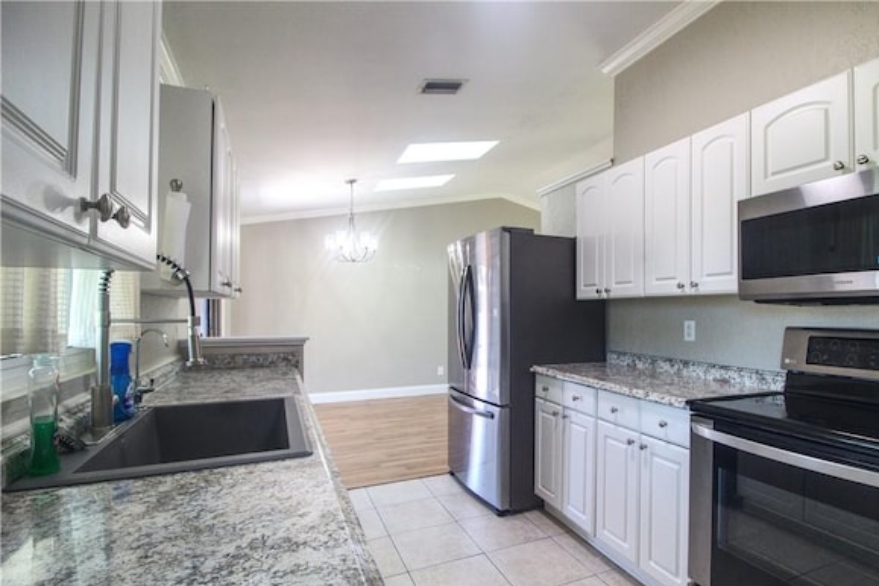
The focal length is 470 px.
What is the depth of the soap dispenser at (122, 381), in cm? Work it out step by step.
Edges: (120, 340), (124, 421)
True size ≈ 25.1 cm
Apparent size = √((124 − 120)² + (421 − 340)²) = 81 px
Depth = focal length × true size / apparent size = 470 × 25.1 / 81 = 145.6 cm
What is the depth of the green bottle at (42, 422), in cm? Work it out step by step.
Edges: (43, 355), (44, 475)
True size ≈ 25.4 cm
Apparent size = √((44 − 43)² + (475 − 355)²) = 120 px
Depth = focal length × true size / apparent size = 470 × 25.4 / 120 = 99.5 cm
